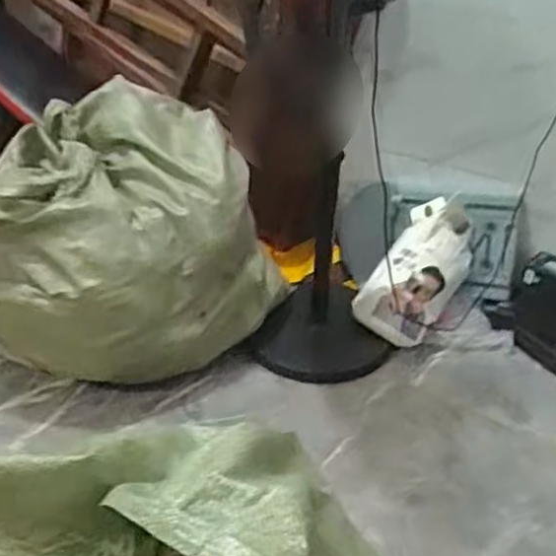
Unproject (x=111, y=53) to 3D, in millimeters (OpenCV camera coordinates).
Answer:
(-525, -705, 2256)

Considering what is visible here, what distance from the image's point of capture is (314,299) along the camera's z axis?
1.898 m

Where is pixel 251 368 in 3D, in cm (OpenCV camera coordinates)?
(-6.8, 23.5, 177.9)

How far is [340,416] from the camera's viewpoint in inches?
65.37

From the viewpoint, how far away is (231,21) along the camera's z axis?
74.14 inches

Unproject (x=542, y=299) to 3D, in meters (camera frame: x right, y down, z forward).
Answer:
(0.706, 0.057, 1.822)

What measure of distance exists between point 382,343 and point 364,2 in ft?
2.721

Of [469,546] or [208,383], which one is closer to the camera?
[469,546]

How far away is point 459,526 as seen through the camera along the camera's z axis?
1.412 m

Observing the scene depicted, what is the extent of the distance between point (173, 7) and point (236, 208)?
0.700 metres

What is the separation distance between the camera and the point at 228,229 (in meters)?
1.594

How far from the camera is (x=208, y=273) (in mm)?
1622

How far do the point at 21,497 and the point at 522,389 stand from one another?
1501mm

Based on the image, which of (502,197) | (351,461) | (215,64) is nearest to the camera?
(351,461)

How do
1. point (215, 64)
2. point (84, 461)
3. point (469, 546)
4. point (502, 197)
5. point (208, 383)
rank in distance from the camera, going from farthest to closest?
1. point (215, 64)
2. point (502, 197)
3. point (208, 383)
4. point (469, 546)
5. point (84, 461)

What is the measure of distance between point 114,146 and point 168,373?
0.580m

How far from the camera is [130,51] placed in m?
2.207

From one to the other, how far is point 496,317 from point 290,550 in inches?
57.34

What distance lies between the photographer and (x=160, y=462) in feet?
2.305

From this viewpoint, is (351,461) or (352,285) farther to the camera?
(352,285)

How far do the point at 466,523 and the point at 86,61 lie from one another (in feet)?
6.209

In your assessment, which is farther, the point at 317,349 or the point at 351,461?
the point at 317,349

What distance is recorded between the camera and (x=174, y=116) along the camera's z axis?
179.1 cm
